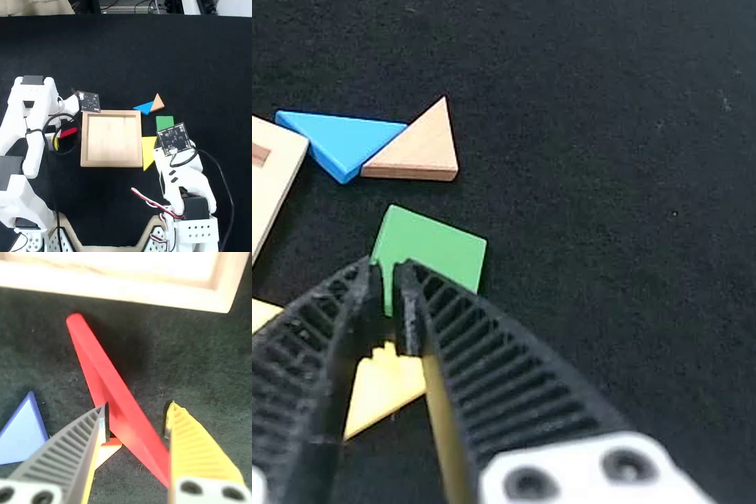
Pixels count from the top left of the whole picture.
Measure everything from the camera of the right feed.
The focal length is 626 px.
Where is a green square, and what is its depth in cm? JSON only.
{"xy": [435, 249], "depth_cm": 19.6}
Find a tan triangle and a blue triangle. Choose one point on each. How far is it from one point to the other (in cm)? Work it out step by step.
Tan triangle: pixel (422, 148), depth ~ 21.6 cm
Blue triangle: pixel (344, 140), depth ~ 20.9 cm
Offset in the image plane ~ 2.6 cm
Depth offset = 21.6 - 20.9 = 0.7 cm
Straight-line distance = sqrt(offset in the image plane**2 + depth offset**2) = sqrt(2.6**2 + 0.7**2) = 2.7 cm
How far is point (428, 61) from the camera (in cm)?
24.7
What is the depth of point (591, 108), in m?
0.260
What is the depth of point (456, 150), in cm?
22.9
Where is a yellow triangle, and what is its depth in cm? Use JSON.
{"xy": [373, 390], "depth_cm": 17.7}
